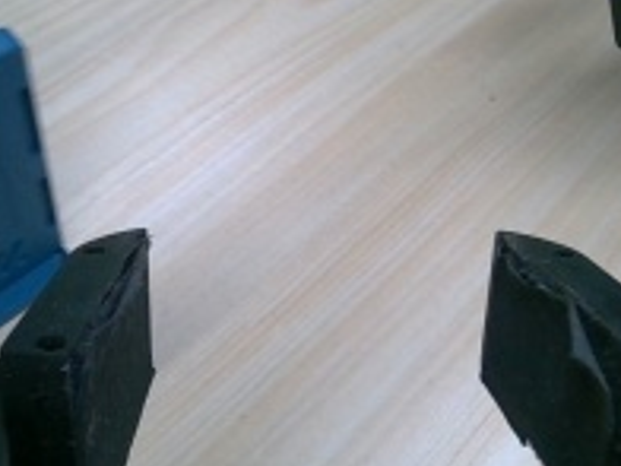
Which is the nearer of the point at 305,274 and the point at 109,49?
the point at 305,274

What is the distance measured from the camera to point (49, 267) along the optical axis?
0.696 feet

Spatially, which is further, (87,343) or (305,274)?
(305,274)

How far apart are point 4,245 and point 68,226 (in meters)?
0.04

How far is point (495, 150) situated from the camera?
283mm

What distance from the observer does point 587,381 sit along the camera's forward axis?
3.13 inches

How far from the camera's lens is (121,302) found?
0.282 ft

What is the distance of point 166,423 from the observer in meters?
0.20

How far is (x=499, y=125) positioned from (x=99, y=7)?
17.1cm

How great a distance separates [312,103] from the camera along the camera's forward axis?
0.28 meters

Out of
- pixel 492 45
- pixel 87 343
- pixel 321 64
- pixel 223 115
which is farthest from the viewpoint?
pixel 492 45

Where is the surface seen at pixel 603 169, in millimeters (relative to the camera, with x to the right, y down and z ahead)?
(119, -26, 289)

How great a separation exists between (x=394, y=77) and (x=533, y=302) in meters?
0.21

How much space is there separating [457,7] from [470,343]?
166mm

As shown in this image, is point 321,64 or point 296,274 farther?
point 321,64

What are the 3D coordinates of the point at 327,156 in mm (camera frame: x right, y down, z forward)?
(6, -29, 263)

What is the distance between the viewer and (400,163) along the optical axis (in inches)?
10.61

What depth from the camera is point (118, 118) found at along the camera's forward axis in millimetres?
252

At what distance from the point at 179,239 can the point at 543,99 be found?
0.17m

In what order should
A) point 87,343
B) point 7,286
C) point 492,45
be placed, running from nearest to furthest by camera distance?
point 87,343, point 7,286, point 492,45

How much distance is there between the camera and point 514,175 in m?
0.28

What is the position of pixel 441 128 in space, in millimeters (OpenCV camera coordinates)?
(52, -42, 283)

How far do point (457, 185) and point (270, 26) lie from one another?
10.3 centimetres
